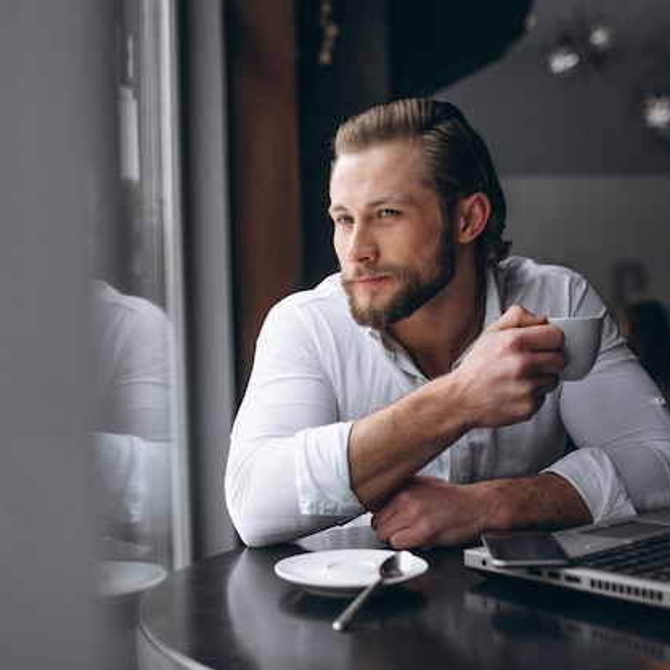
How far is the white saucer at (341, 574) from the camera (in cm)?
88.7
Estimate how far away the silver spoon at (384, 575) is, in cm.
85.8
